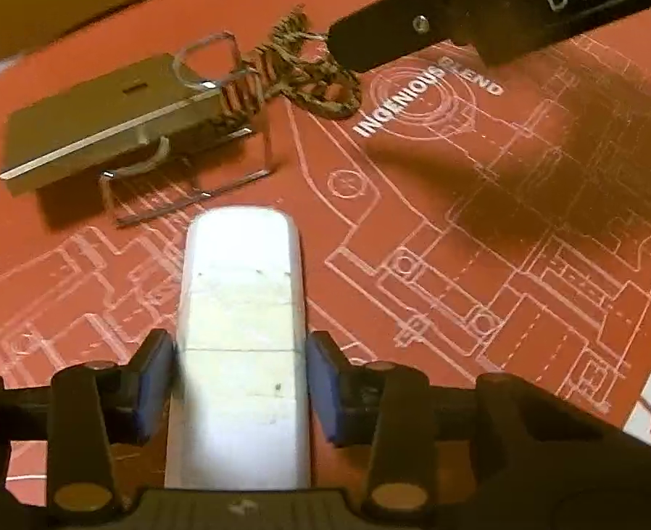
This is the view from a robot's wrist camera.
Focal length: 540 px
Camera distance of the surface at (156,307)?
18.3 centimeters.
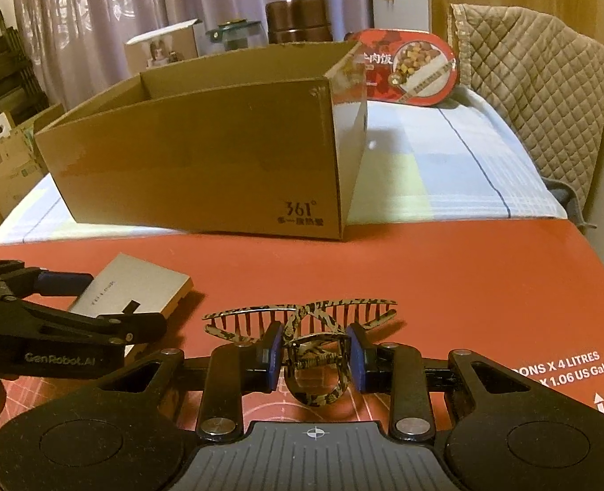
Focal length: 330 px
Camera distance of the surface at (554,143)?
54.3 centimeters.
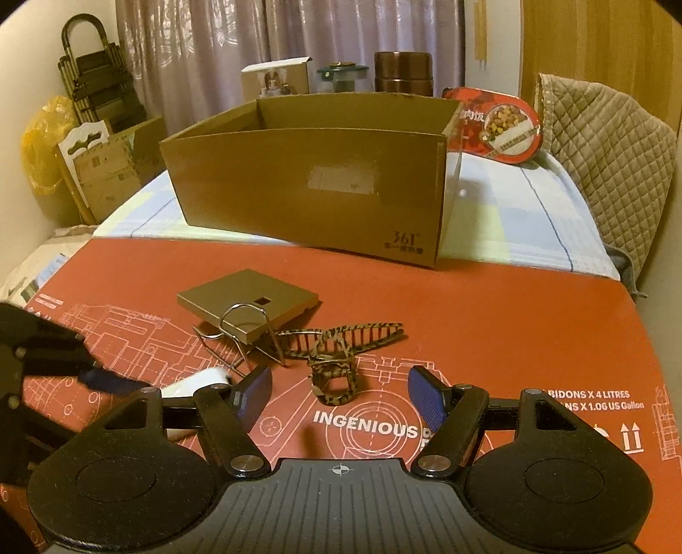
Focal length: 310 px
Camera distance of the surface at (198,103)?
139.5 centimeters.
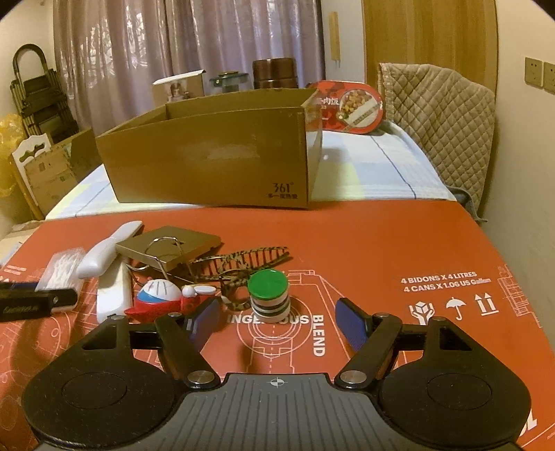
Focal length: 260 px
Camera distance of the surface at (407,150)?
47.5 centimeters.
